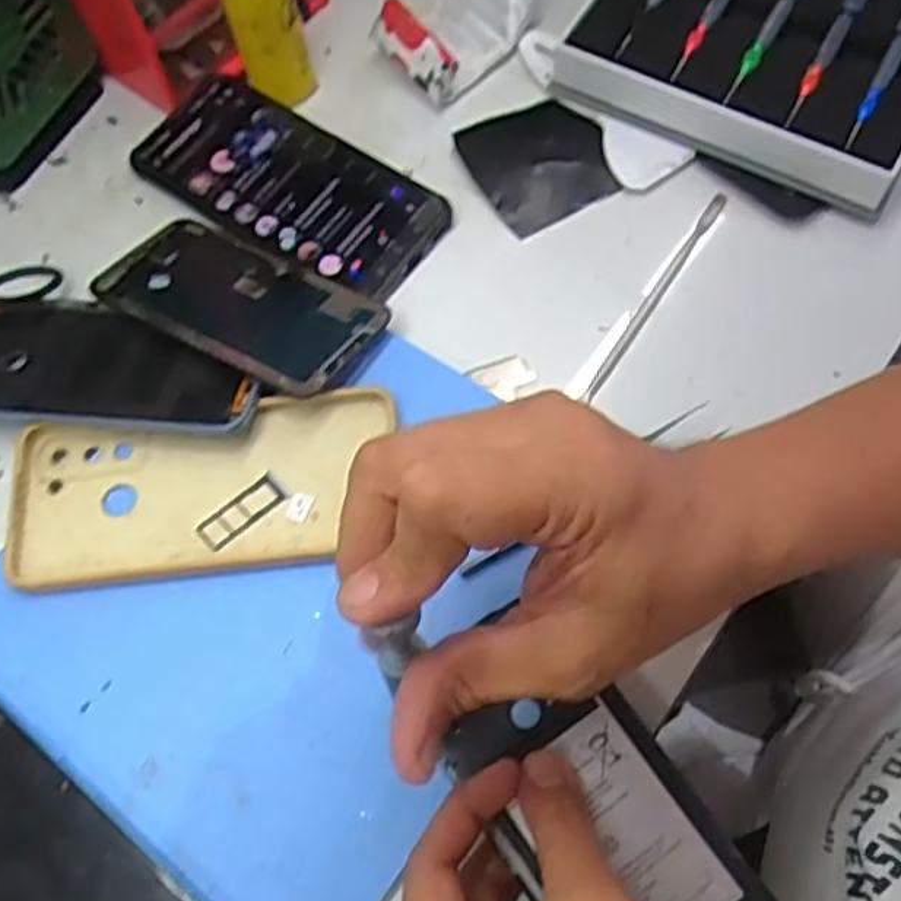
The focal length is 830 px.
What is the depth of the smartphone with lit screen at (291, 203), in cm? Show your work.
Edges: (167, 117), (421, 263)
True span ≈ 15.6 cm
Apparent span = √((421 - 167)² + (263 - 117)²) = 293 px
Distance = focal length · true span / apparent span = 830 · 15.6 / 293 = 44.2 cm
